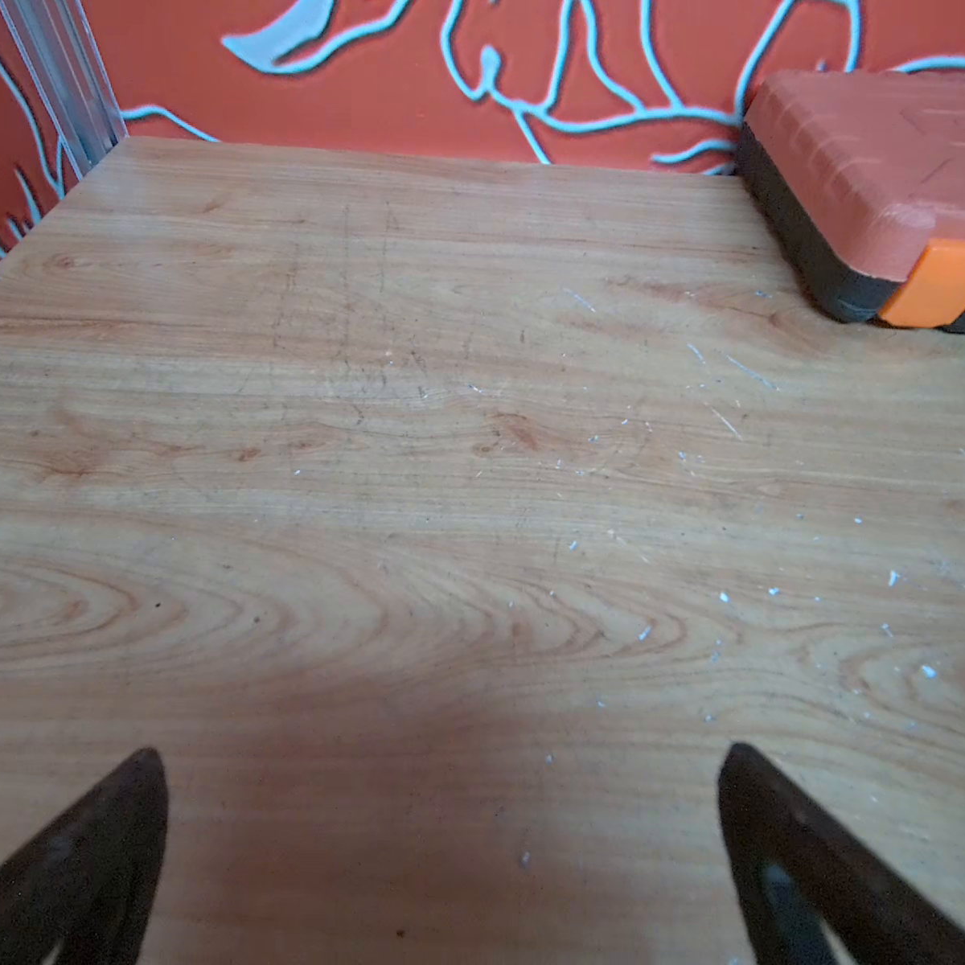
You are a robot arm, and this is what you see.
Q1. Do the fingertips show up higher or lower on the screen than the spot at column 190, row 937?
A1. higher

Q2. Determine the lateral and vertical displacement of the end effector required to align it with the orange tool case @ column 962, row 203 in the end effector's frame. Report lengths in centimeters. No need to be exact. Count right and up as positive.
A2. +24, +8

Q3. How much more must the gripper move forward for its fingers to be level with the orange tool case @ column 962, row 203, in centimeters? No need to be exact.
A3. 21

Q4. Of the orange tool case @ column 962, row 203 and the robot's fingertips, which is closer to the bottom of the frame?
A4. the robot's fingertips

